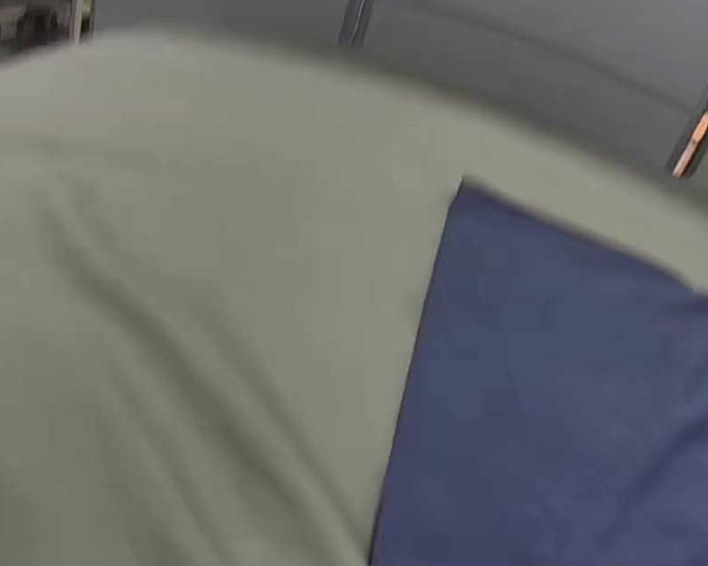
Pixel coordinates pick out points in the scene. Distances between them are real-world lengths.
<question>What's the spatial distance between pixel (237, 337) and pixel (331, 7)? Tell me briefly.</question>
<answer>About 1.449m apart.</answer>
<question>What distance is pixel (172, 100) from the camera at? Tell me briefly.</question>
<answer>Depth: 0.432m.</answer>
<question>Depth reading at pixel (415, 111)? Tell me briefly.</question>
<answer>About 0.531m.</answer>
